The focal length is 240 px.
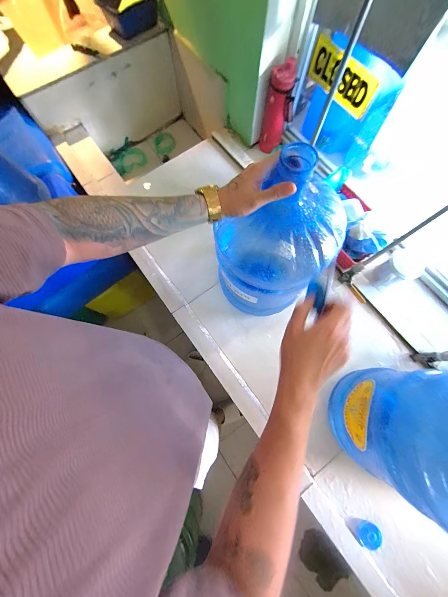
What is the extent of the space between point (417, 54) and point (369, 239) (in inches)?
15.80

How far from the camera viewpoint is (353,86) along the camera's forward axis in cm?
66.0

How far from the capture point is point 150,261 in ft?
2.618

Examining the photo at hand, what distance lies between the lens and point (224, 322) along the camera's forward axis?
0.766 meters

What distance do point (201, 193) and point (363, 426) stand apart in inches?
22.22

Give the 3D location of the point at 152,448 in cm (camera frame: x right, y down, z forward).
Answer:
(-8.3, 17.4, 28.0)

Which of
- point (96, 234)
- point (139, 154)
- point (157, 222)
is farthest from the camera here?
point (139, 154)

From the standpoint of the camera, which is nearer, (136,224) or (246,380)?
(136,224)

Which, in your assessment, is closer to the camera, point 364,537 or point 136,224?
point 136,224

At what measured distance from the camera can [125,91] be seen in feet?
3.164

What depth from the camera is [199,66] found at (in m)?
0.906

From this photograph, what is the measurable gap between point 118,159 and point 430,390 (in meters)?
1.357

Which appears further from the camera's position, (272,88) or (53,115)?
(53,115)

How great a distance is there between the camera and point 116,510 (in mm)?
195

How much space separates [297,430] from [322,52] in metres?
0.956

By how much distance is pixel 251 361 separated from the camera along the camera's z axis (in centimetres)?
73.2

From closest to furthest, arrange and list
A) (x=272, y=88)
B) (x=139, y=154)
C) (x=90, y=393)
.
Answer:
1. (x=90, y=393)
2. (x=272, y=88)
3. (x=139, y=154)

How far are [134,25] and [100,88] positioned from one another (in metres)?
0.237

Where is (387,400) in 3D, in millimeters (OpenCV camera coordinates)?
(324, 203, 479)

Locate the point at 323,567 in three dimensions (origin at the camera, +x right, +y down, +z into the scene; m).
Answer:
(0.440, 1.196, 1.077)

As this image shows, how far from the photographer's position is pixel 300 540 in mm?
1164

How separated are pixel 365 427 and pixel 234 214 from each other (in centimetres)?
50.8

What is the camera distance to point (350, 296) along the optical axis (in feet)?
2.459
